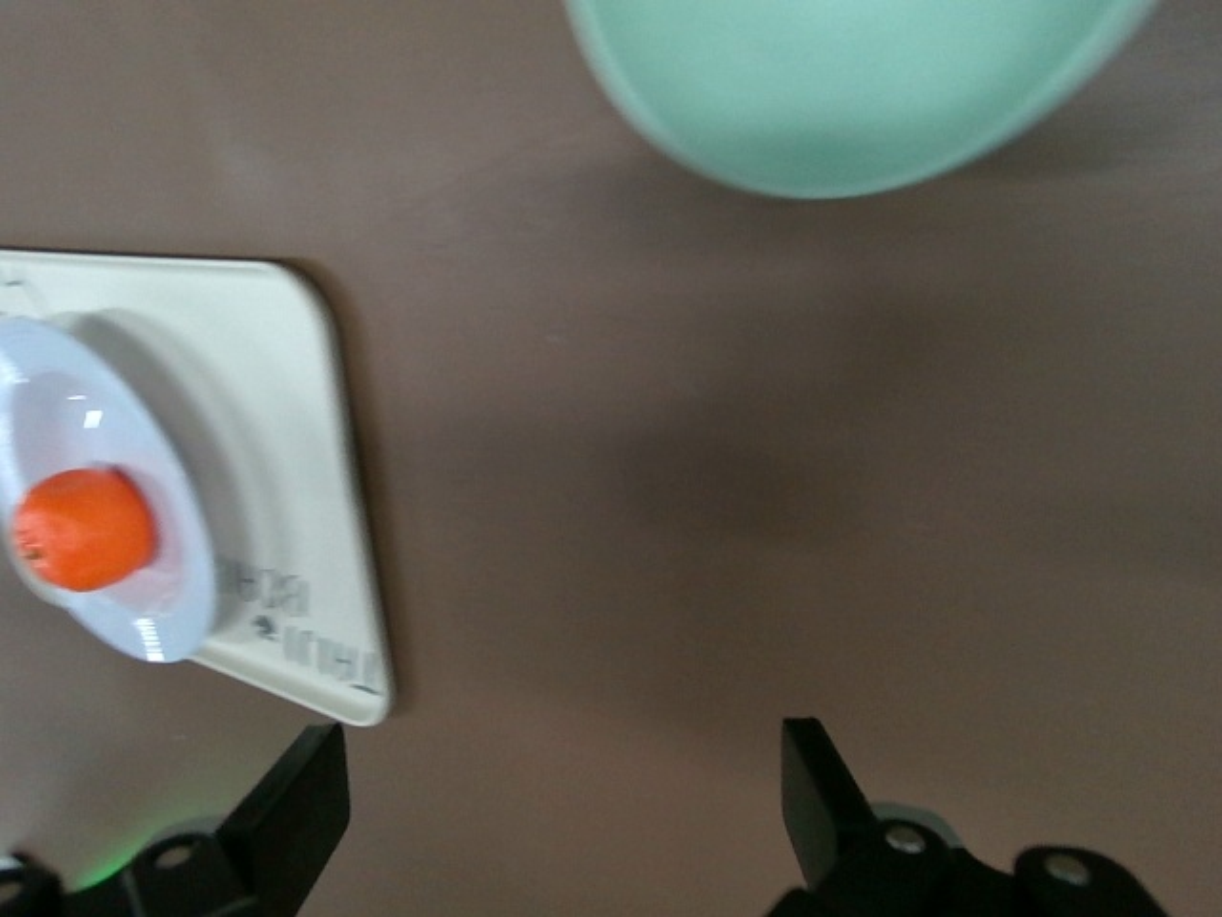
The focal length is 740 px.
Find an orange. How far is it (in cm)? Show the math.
Location: (83, 524)
Edges: (56, 477), (108, 582)
Apparent span = sqrt((108 - 56)^2 + (582 - 477)^2) = 117 px
Actual span ≈ 7.0 cm
Distance = focal length * actual span / apparent span = 740 * 7.0 / 117 = 44.3 cm
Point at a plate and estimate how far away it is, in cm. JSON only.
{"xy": [69, 415], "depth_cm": 48.2}
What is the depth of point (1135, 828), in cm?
25.5
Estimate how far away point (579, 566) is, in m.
0.331
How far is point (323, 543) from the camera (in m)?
0.404
